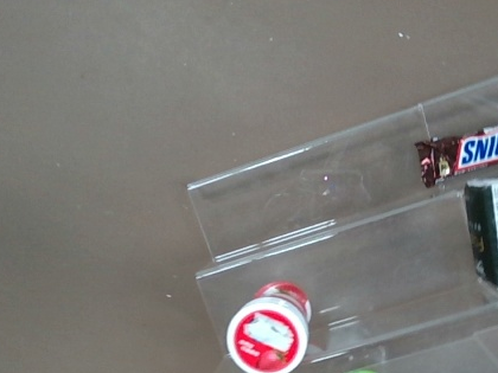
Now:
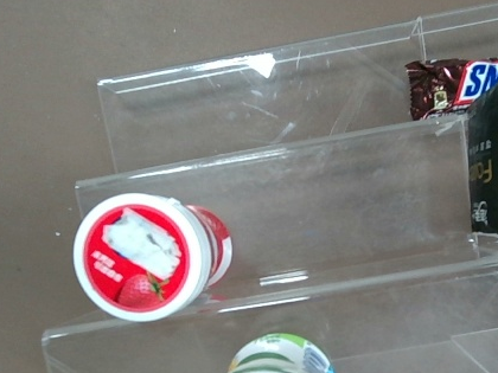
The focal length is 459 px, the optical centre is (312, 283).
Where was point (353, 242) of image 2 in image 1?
[392, 286]
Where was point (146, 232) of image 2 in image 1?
[270, 325]
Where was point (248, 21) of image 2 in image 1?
[288, 119]
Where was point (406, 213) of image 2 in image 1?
[428, 262]
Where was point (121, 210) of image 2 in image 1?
[253, 314]
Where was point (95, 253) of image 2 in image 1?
[241, 341]
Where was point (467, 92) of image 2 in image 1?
[463, 162]
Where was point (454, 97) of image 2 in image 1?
[454, 165]
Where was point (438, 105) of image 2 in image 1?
[442, 172]
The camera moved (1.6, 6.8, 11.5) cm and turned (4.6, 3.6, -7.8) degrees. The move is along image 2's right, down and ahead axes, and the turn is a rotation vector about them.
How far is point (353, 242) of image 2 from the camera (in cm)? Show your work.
Match in image 1: (392, 286)
Lens distortion: small
With the camera's turn undone = (392, 286) rotated by (-4.6, -3.6, 7.8) degrees = (359, 332)
Shift in y = 332 - 242 = 90 px
Pixels from centre = 332 - 283 = 49 px
Depth = (focal length * move down - pixels from centre * move ahead) / shift = (459 * 6.8 - 49 * 11.5) / 90 = (3121.2 - 563.5) / 90 = 2557.7 / 90 = 28.4 cm
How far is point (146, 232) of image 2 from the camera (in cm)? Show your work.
Match in image 1: (270, 325)
Lens distortion: small
With the camera's turn undone = (270, 325) rotated by (-4.6, -3.6, 7.8) degrees = (232, 355)
Shift in y = 355 - 232 = 123 px
Pixels from centre = 355 - 283 = 72 px
Depth = (focal length * move down - pixels from centre * move ahead) / shift = (459 * 6.8 - 72 * 11.5) / 123 = (3121.2 - 828) / 123 = 2293.2 / 123 = 18.6 cm
